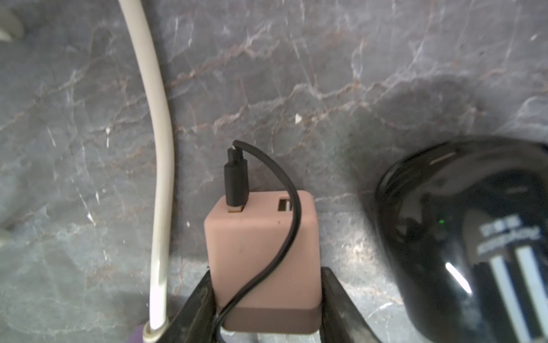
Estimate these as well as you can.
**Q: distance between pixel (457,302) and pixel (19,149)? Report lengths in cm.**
18.5 centimetres

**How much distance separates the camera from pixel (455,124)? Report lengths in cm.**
8.0 centimetres

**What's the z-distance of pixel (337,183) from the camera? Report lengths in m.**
0.090 metres

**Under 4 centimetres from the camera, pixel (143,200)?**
nope

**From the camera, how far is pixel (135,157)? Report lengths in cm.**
9.4 centimetres

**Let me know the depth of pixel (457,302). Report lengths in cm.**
6.3 centimetres

